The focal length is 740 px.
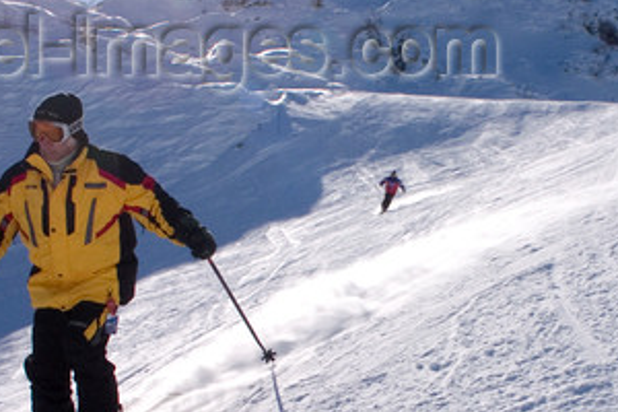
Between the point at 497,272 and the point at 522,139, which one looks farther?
the point at 522,139

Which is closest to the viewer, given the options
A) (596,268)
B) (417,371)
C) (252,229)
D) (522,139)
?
(417,371)

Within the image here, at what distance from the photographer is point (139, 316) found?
308 inches

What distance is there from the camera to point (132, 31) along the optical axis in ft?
73.1

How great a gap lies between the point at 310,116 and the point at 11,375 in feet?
32.7

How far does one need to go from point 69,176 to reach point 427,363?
1994mm

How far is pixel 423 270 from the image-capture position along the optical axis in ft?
18.2

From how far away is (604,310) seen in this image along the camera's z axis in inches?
141

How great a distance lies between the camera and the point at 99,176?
3.96 metres

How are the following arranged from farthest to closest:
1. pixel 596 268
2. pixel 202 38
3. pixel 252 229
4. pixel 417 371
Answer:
pixel 202 38, pixel 252 229, pixel 596 268, pixel 417 371

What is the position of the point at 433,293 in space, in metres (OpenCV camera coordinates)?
(0.81, 0.56, 4.68)

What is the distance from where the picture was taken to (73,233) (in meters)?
3.96

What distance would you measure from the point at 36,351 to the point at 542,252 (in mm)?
3073

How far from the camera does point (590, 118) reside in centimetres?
1462

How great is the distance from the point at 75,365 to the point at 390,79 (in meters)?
20.1

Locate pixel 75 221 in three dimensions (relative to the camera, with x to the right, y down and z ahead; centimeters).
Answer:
(-114, 10, 395)

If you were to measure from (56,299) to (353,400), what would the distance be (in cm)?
166

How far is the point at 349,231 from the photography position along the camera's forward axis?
9.52 metres

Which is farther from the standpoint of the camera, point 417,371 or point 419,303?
point 419,303

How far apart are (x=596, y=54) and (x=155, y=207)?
2553 centimetres

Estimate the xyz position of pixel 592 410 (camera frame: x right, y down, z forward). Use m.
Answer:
(1.12, 0.80, 2.72)

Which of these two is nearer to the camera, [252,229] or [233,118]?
[252,229]

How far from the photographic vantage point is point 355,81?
74.1ft
